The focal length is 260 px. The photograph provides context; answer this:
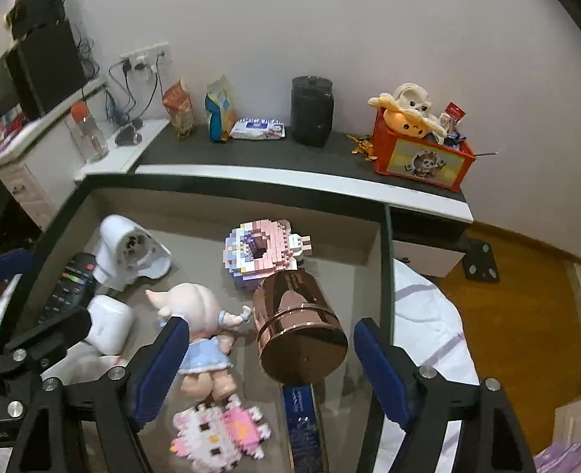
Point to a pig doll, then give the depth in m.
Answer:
(200, 319), 0.136 m

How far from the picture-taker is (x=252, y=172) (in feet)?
2.483

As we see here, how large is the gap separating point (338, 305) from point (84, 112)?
3.329 ft

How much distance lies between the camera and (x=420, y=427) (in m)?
0.048

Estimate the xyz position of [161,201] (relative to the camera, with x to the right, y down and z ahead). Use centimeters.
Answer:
(-11.3, -3.2, 20.4)

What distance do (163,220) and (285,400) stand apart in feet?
0.602

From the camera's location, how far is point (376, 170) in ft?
2.593

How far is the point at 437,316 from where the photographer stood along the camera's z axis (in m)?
0.178

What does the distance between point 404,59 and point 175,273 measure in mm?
926

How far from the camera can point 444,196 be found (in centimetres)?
73.8

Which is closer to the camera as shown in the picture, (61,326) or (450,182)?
(61,326)

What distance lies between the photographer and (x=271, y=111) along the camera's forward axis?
0.896 metres

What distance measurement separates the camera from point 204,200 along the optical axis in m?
0.197

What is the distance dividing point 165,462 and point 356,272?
20.1 centimetres

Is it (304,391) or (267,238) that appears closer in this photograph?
(304,391)

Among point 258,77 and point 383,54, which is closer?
point 383,54

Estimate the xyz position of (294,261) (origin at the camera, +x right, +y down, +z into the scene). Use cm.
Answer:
(0.3, 1.7, 17.4)

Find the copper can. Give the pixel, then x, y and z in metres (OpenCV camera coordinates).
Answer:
[296,323], at (0.003, 0.038, 0.108)

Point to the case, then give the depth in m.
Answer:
(109, 329), 0.138 m

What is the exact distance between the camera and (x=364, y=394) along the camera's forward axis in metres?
0.119

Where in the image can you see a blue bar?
(304, 431)

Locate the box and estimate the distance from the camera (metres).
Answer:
(387, 261), 0.147 metres
